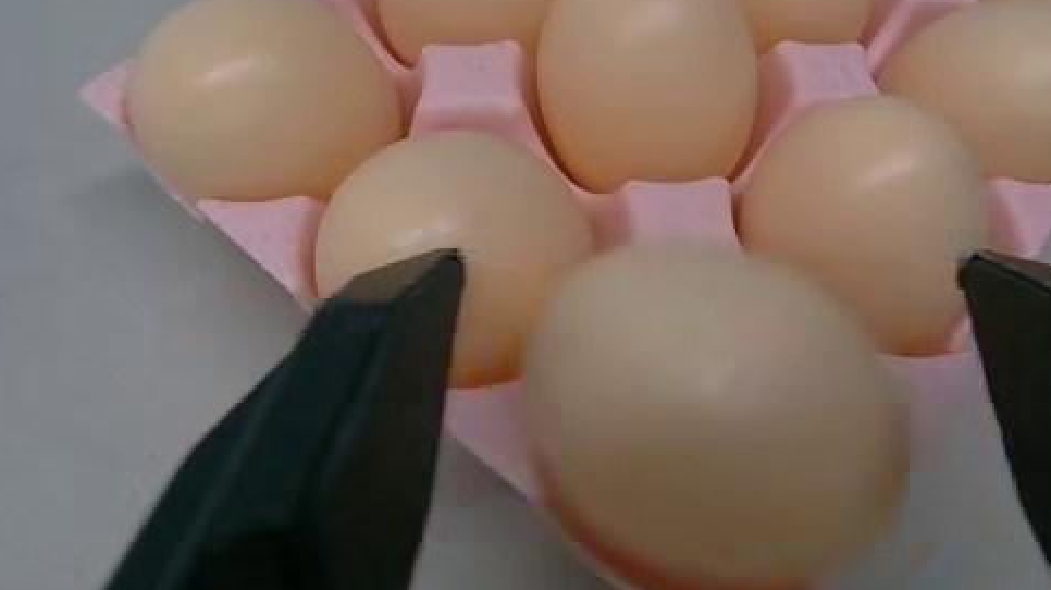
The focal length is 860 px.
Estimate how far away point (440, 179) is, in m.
0.11
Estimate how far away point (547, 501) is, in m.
0.10
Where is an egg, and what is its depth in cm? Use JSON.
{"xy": [716, 412], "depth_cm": 9.5}
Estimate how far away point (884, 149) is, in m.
0.12
